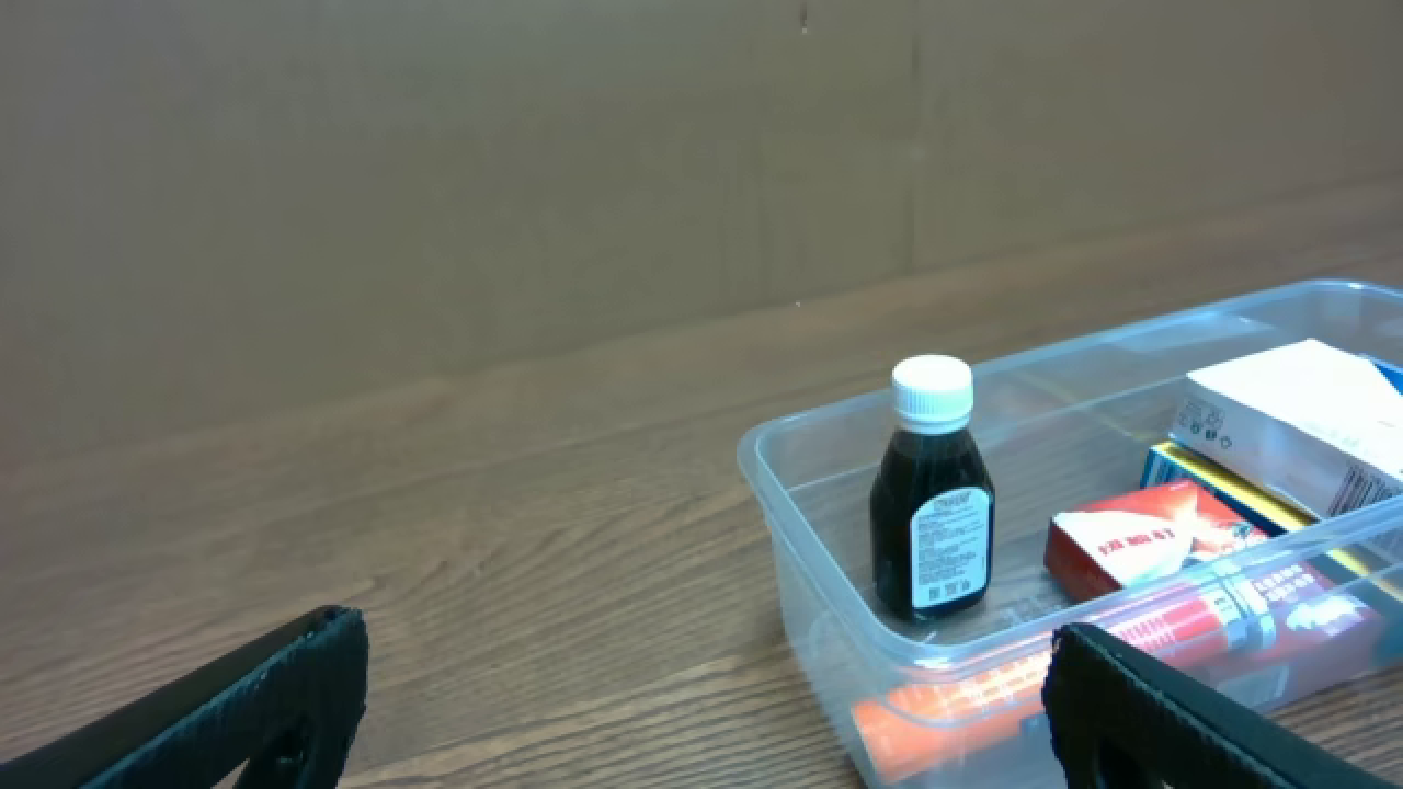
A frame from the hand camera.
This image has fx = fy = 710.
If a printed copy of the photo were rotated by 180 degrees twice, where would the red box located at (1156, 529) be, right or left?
right

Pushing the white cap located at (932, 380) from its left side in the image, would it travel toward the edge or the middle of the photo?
the edge

